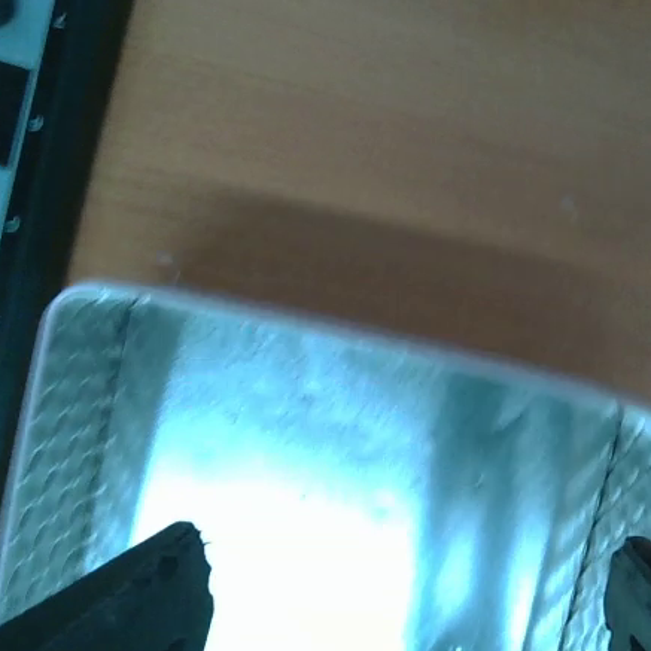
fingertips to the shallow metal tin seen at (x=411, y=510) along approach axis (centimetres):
8.4
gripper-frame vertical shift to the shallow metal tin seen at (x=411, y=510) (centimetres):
down 6.8
